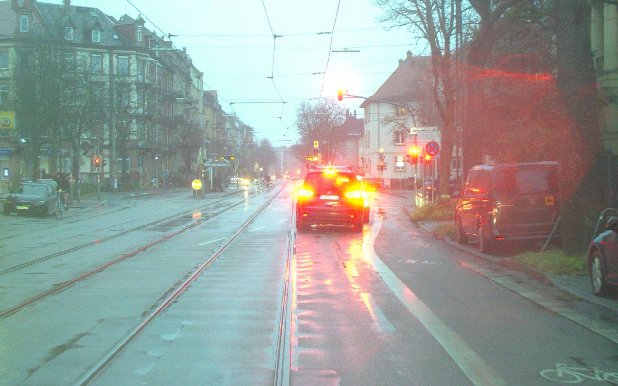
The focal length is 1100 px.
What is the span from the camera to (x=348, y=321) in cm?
1169

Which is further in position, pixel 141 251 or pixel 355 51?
pixel 355 51

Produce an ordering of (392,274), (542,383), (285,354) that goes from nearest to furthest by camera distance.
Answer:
(542,383) < (285,354) < (392,274)

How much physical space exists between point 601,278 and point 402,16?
95.1ft

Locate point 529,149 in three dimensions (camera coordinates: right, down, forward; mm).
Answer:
(8168, -1434, 40569)

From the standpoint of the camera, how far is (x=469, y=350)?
9789mm

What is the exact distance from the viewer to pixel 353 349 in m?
9.77

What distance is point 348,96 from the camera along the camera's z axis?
60.0m

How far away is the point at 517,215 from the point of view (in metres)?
22.3

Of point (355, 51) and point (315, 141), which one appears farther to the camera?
point (315, 141)

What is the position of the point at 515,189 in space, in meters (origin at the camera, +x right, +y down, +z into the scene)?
(4.22, 0.00, 22.31)

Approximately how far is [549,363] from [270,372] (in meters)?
2.49

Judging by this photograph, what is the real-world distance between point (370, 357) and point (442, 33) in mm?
32117

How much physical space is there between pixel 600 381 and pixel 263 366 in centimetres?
266

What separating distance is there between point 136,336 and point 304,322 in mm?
1878

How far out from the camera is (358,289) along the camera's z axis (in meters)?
14.8

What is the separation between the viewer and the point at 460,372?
8665mm

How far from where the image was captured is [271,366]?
8824 millimetres

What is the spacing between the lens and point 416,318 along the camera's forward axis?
12.0 m

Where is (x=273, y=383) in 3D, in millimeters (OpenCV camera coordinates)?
(-248, 1423, 8135)

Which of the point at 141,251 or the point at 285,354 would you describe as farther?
the point at 141,251

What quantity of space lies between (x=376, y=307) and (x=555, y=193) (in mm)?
10220

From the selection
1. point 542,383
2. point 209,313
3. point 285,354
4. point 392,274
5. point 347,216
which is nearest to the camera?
point 542,383
